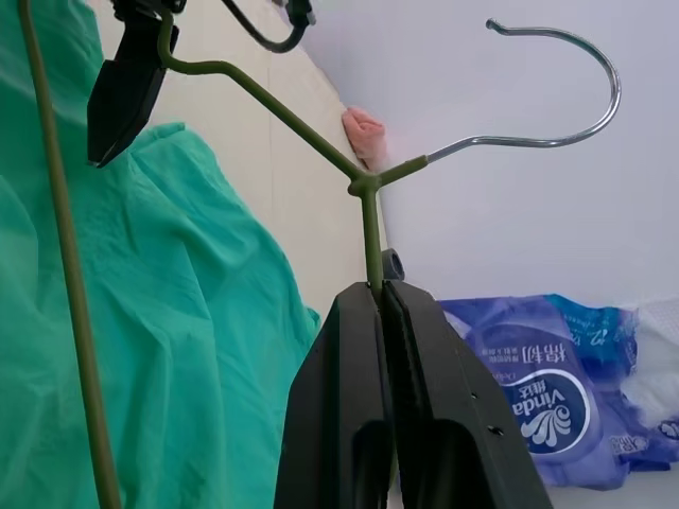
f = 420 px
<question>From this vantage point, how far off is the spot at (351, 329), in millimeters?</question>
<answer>74 mm</answer>
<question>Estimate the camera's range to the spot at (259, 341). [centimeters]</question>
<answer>33.3 cm</answer>
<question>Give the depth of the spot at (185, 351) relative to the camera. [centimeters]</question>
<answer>24.2 cm</answer>
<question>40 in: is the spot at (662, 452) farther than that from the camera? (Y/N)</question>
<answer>N</answer>
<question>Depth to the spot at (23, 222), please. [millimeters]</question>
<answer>184 mm</answer>
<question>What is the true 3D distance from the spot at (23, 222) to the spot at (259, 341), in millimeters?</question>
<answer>187 mm</answer>
